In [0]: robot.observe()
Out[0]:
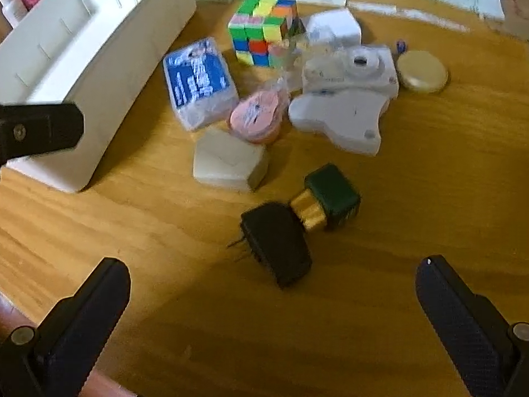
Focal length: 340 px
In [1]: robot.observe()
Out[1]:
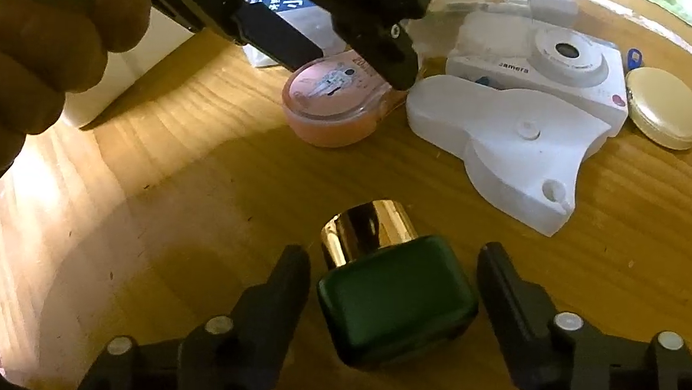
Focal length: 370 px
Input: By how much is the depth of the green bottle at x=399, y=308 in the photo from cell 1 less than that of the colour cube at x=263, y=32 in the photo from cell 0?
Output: 225 mm.
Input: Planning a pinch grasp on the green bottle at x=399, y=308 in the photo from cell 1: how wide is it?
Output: 37 mm.
